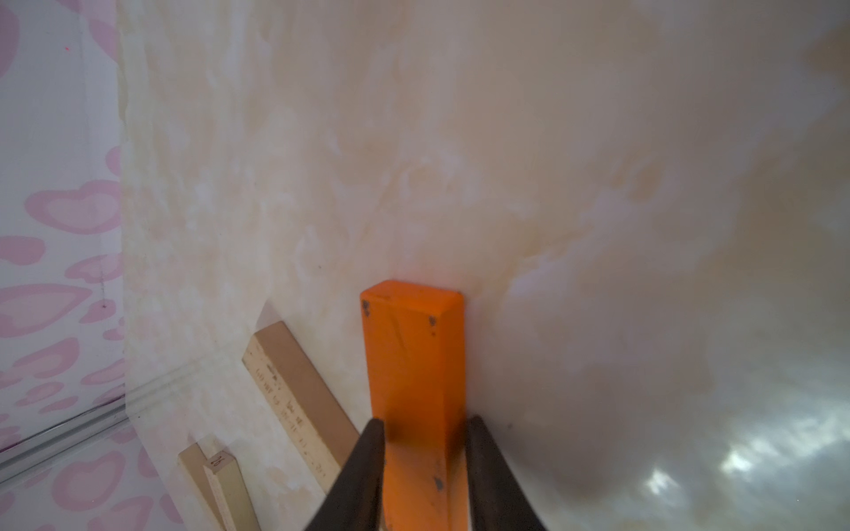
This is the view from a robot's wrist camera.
To center the orange block at (415, 368) on the tool axis, the gripper moves 0.1 inches to the left and 1.0 inches up.
The orange block at (415, 368) has a depth from the camera of 3.3 inches.
